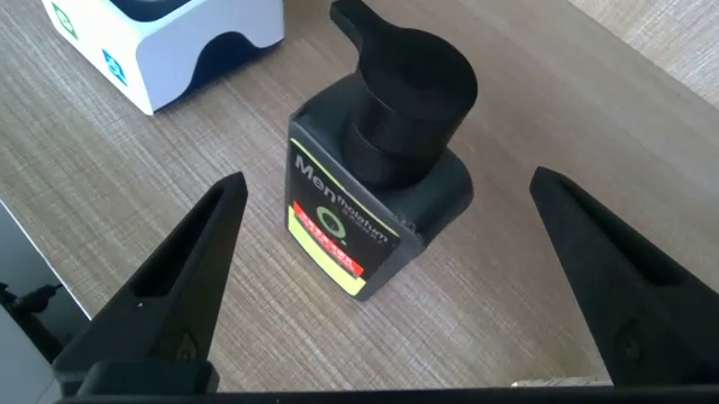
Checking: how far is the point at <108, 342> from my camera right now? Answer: 0.066 m.
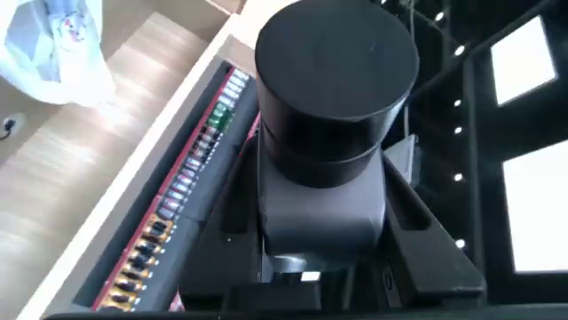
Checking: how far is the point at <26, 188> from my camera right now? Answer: 0.557 m.
